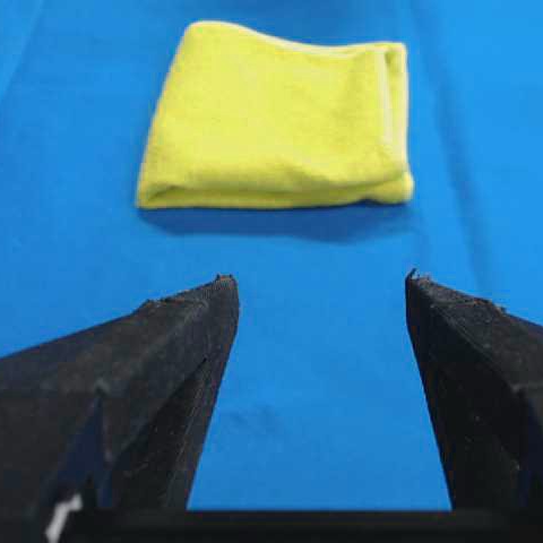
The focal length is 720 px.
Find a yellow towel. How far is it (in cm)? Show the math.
Position in the image: (267, 121)
Opposite edges: (155, 114), (406, 114)
Span in pixels = 406 - 155 = 251 px
Actual span: about 14.3 cm
Depth = focal length * actual span / span in pixels = 720 * 14.3 / 251 = 41.0 cm
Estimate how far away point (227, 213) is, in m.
0.397
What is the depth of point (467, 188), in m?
0.405
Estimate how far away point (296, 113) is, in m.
0.409
